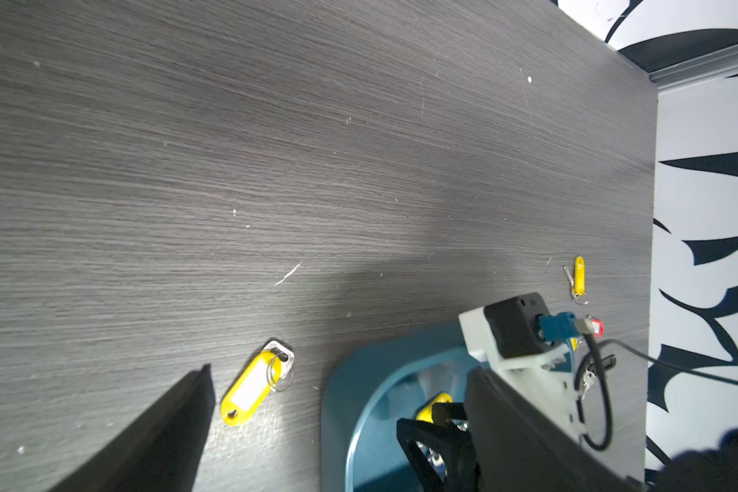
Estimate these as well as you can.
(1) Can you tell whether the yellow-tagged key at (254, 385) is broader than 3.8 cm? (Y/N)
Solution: N
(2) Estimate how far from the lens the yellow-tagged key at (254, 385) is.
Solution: Approximately 19.7 cm
